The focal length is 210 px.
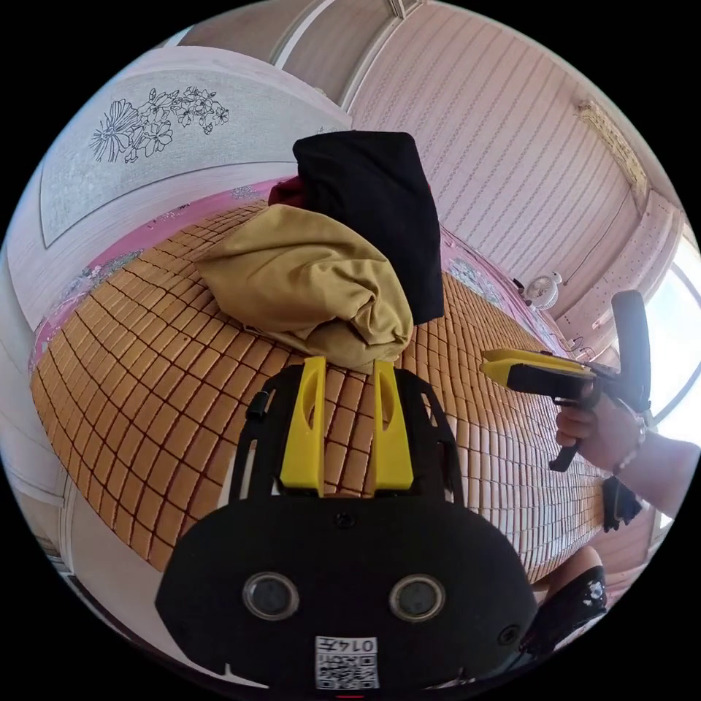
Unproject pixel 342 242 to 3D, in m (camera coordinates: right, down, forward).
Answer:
(-0.012, -0.124, 0.201)

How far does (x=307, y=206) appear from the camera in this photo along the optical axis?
0.24 meters

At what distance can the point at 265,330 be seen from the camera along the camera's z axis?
24.2 cm

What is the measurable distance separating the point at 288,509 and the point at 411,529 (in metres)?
0.04

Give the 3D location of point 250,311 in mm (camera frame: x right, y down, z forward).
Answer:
(-120, -54, 219)

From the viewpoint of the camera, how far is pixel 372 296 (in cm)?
21.2

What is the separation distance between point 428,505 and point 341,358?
8.28 inches

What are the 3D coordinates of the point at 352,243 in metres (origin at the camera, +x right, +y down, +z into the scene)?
(-0.002, -0.123, 0.202)

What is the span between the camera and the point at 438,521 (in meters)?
0.04

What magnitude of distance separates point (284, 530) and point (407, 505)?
0.115 feet

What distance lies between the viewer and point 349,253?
0.692 feet

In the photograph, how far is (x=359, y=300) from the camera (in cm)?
20.7

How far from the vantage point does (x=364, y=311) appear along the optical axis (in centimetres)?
21.5

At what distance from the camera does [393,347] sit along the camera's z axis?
0.26 meters

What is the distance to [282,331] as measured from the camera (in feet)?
0.80
